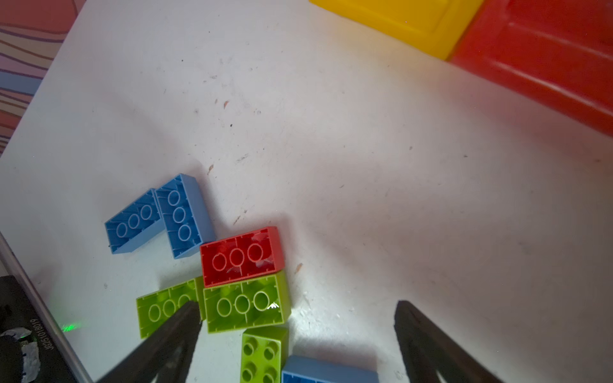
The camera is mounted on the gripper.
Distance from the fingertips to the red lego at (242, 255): 92 mm.
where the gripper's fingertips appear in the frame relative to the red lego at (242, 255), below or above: Below.
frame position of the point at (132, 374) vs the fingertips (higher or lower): Lower.
